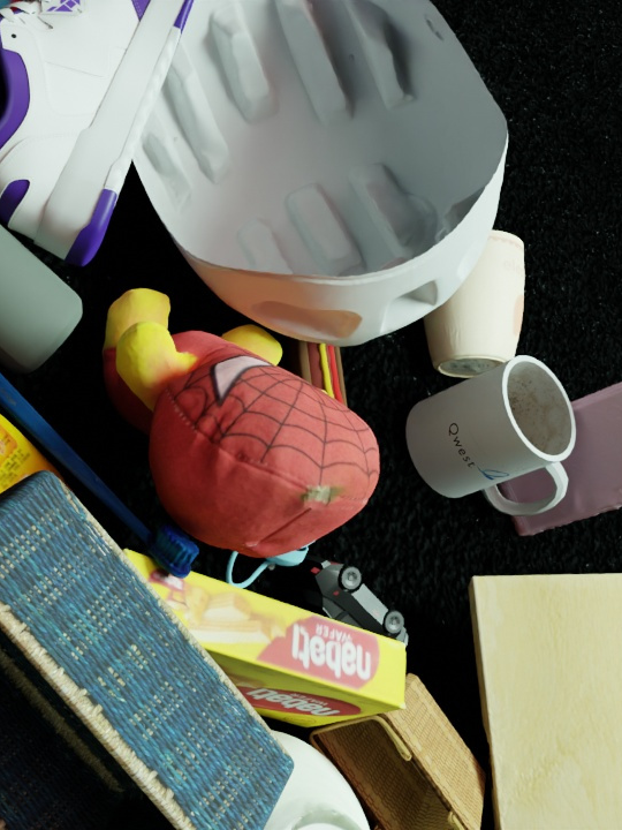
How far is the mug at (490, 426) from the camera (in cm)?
81.6
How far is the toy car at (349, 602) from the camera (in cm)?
70.1
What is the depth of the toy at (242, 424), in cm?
59.6
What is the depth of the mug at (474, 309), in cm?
88.1
